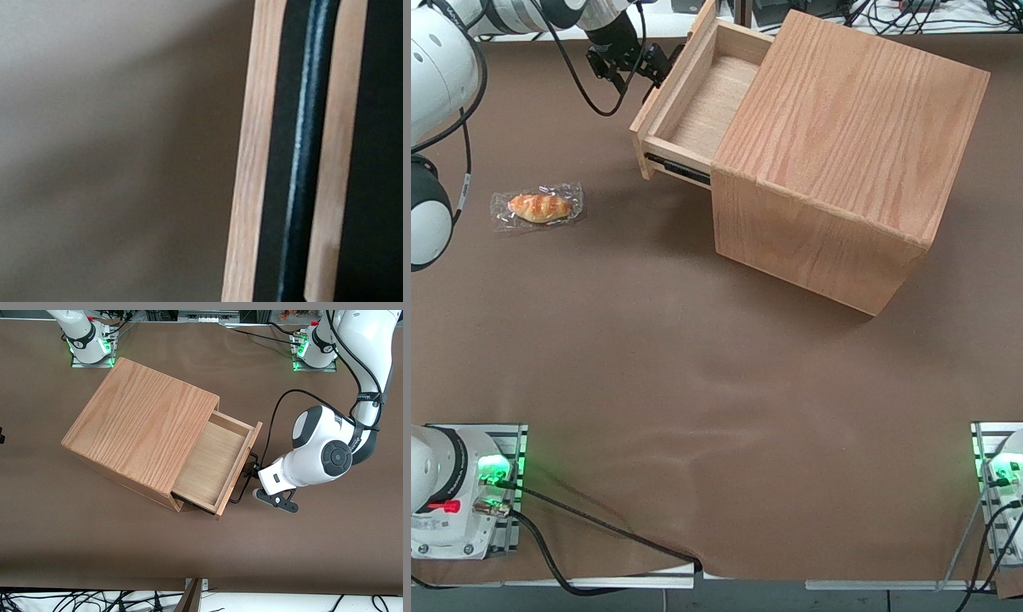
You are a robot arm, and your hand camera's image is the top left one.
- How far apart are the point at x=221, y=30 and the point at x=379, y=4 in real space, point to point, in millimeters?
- approximately 253 mm
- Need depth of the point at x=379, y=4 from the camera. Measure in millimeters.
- approximately 129 mm
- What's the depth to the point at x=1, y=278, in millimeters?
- approximately 349 mm
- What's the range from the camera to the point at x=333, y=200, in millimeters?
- approximately 146 mm
